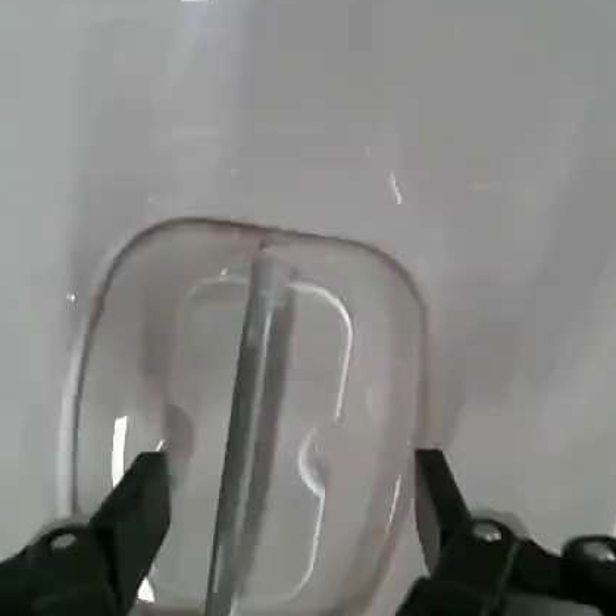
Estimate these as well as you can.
Question: Distance, please: fingertips to the lid seen at (252, 350). Use metres.
Answer: 0.034 m.

